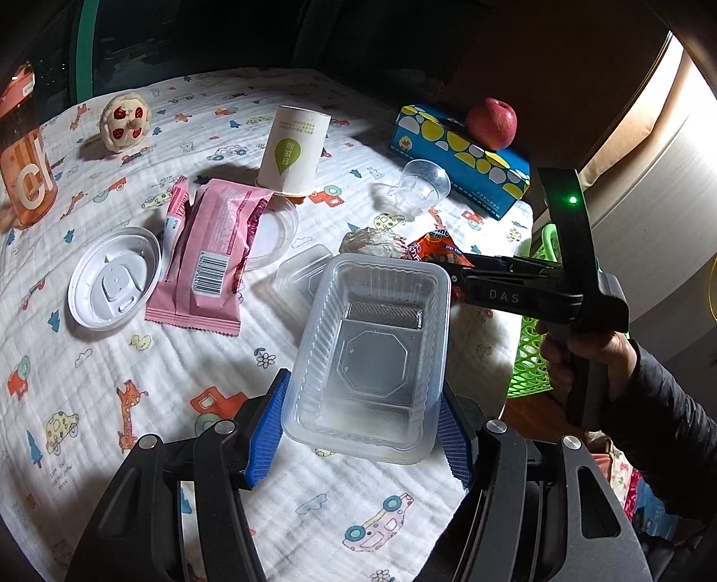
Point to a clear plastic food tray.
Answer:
(372, 354)

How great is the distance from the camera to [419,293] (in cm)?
14.6

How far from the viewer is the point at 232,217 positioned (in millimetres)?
184

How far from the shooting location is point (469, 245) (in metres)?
0.320

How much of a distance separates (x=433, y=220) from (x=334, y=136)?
0.213 meters

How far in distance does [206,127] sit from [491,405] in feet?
1.661

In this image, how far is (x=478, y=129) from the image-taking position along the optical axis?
313mm

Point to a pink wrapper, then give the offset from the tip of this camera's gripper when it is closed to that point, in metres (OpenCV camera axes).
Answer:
[211,255], offset (-0.104, -0.070, 0.045)

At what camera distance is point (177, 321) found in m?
0.171

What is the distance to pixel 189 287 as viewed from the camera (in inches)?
6.69

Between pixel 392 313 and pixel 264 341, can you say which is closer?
pixel 392 313

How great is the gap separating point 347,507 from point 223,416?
10.0 centimetres

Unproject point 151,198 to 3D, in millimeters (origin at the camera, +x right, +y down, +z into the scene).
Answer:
(-217, -112, 214)

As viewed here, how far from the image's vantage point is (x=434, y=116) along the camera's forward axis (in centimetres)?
35.2

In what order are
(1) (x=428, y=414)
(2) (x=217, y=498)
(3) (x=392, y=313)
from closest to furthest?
(2) (x=217, y=498) → (1) (x=428, y=414) → (3) (x=392, y=313)

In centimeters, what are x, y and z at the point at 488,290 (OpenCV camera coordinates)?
(8.8, -0.9, 17.1)

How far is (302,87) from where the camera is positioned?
494mm

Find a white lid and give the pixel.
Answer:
(114, 278)

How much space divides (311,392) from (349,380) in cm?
2.1
